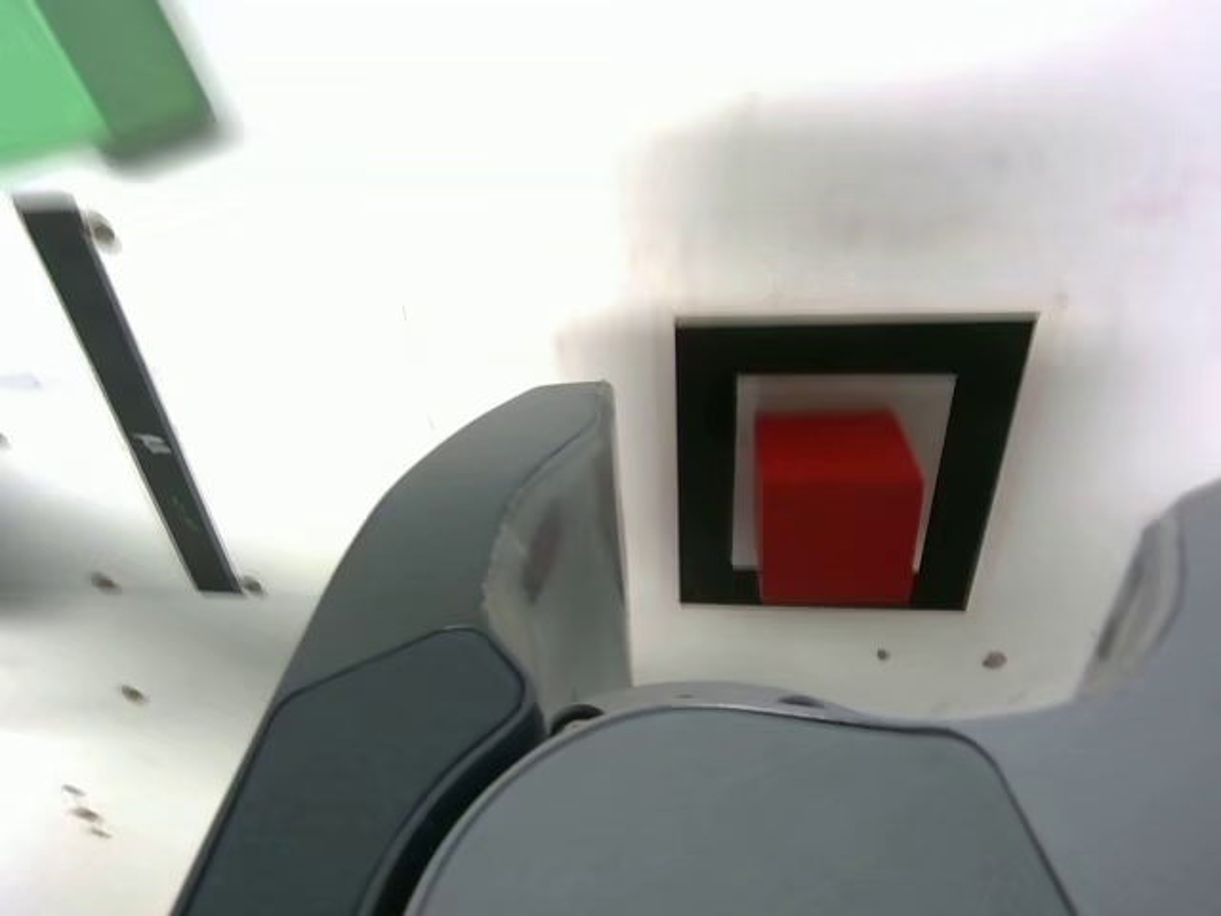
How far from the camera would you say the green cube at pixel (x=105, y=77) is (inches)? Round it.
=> 6 inches
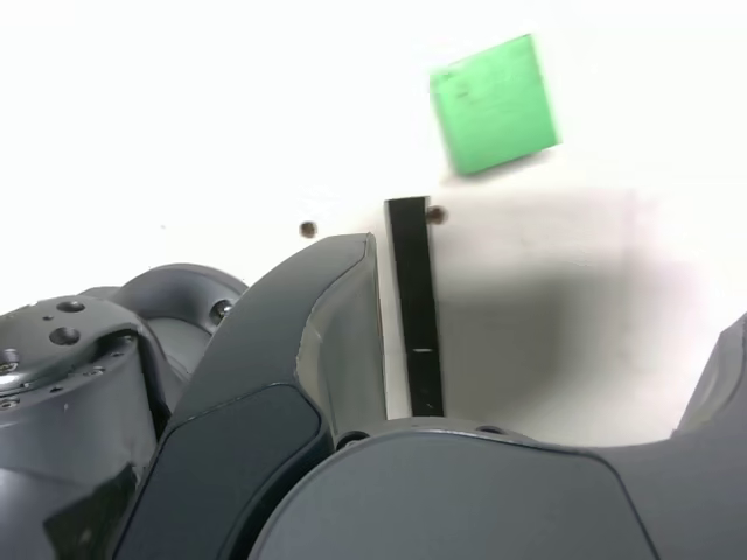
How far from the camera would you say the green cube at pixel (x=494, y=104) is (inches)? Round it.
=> 6 inches
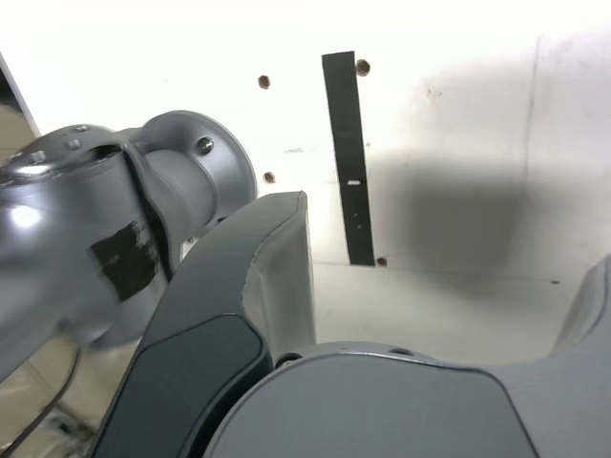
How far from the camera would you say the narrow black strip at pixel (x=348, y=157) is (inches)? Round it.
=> 10 inches
